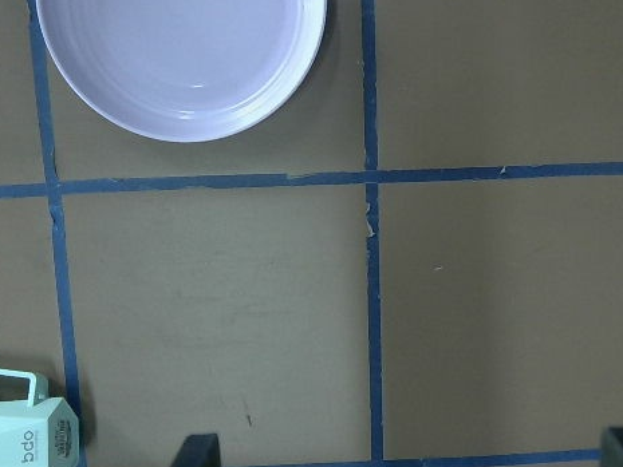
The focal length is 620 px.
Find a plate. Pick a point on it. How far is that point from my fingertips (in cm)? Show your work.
Where the fingertips would meet: at (406, 444), depth ≈ 16.0 cm
Plate: at (181, 6), depth ≈ 45.3 cm
Ahead = object depth − fingertip depth = 45.3 − 16.0 = 29.3 cm
Right of the fingertips ≈ -14.1 cm
Down from the fingertips ≈ -21.5 cm
Distance = √(ahead² + right² + down²) = √(29.3² + (-14.1)² + (-21.5)²) = 39.0 cm
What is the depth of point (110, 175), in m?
0.472
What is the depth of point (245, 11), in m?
0.454
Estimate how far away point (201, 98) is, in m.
0.460
